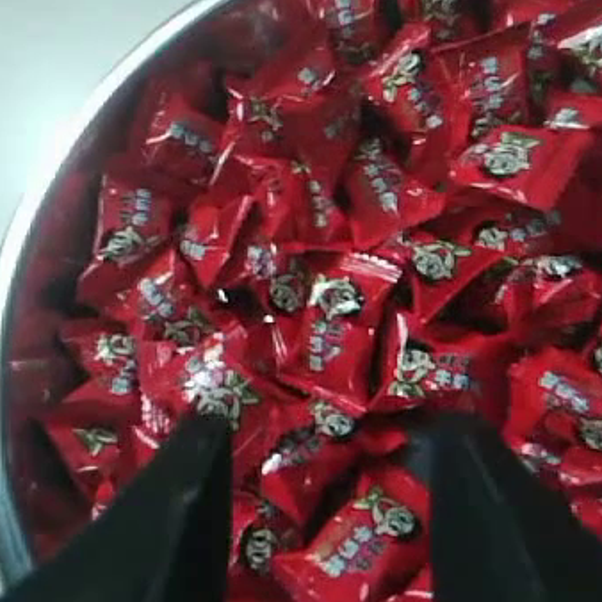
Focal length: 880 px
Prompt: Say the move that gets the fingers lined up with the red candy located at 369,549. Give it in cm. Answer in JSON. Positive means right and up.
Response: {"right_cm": 0.9, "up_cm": -6.6}

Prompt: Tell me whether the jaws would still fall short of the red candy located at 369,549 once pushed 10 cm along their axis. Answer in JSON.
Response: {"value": false}

